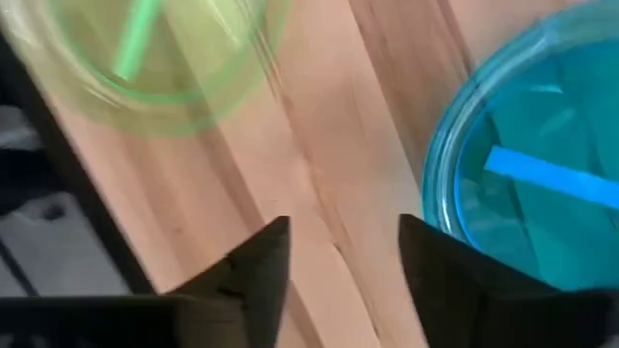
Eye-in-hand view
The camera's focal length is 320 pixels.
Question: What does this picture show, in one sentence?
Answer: It shows a close view of a wooden surface with two round, see-through items on it, one yellow-green and one blue, and dark gripper fingers at the bottom.

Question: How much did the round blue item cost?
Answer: I can't tell its price from the photo.

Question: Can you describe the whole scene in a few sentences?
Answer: A gripper with two black fingers is over a light wooden surface with darker streaks in the grain. A translucent yellow-green round dish or lid with a green strip is at the top left, and a translucent blue one with a bright blue strip is at the right. Past the dark edge of the surface, on the left, there are blurry grey and black shapes.

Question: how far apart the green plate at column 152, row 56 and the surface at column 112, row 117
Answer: 4.5cm.

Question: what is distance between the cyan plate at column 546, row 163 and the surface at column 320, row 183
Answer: 11.0cm.

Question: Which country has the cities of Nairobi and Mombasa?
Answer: Both cities are in Kenya.

